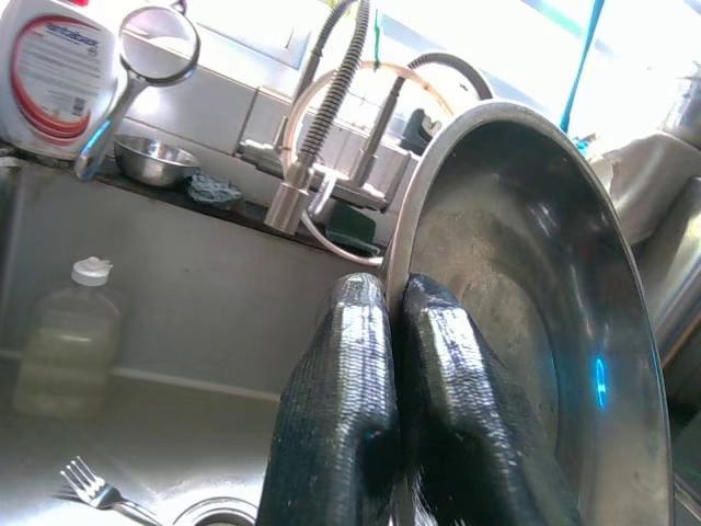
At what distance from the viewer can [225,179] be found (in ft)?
1.659

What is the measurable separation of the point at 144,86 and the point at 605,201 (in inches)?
16.94

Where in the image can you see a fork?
(94, 487)

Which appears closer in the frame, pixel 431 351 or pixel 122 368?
pixel 431 351

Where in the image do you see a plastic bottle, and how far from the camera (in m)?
[65,340], 0.409 m

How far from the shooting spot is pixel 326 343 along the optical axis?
0.068 m

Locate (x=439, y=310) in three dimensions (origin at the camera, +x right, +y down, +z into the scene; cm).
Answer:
(1.5, 0.8, 7.7)

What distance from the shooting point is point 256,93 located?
48.2 cm

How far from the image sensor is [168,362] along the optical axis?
1.730 feet

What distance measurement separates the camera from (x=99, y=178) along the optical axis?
427 millimetres

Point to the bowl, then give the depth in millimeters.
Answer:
(527,296), 189 millimeters

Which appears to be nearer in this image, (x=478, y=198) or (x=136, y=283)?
(x=478, y=198)

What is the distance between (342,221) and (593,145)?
0.336 m

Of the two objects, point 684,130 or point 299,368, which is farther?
point 684,130

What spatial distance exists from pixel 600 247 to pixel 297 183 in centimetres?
19.2

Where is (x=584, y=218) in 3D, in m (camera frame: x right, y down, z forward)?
(0.104, -0.020, 0.196)

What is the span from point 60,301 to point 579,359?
0.420 meters

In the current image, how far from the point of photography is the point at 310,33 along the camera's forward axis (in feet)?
1.803

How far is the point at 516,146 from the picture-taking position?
16.1cm

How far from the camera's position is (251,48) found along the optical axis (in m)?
0.546
